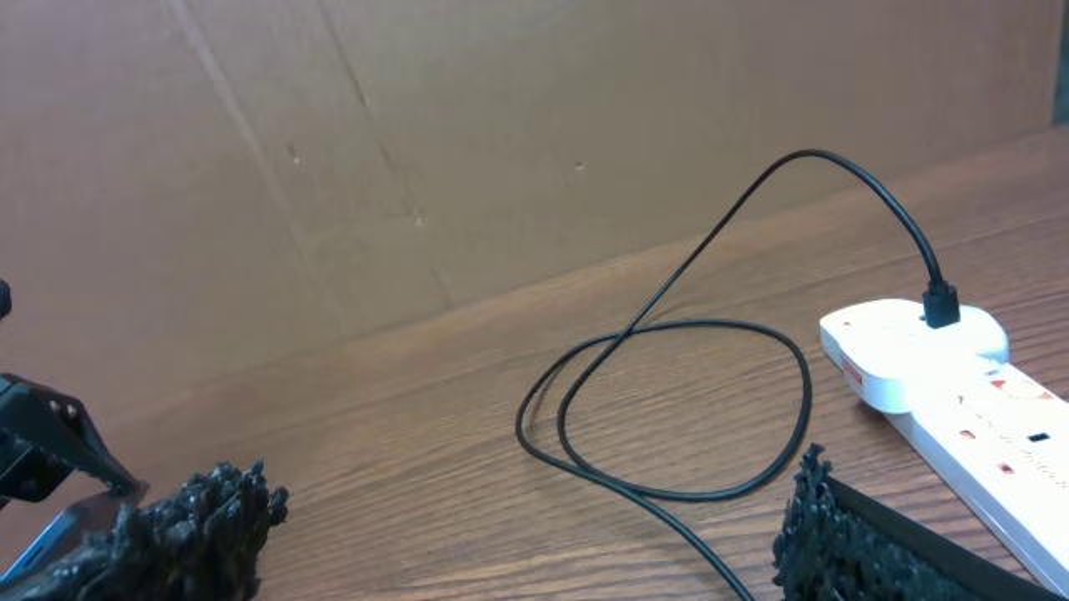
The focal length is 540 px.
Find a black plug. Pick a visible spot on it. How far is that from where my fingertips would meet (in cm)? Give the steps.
Where the fingertips would meet: at (528, 497), depth ~ 9.5 cm
Black plug: at (941, 297), depth ~ 26.8 cm
Forward = object depth - fingertip depth = 26.8 - 9.5 = 17.3 cm
Right of the fingertips ~ 20.5 cm
Down from the fingertips ~ -3.5 cm
Straight-line distance = sqrt(forward**2 + right**2 + down**2) = sqrt(17.3**2 + 20.5**2 + (-3.5)**2) = 27.1 cm
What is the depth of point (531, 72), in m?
0.546
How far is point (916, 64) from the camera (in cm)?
52.7
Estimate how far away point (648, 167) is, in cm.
58.1
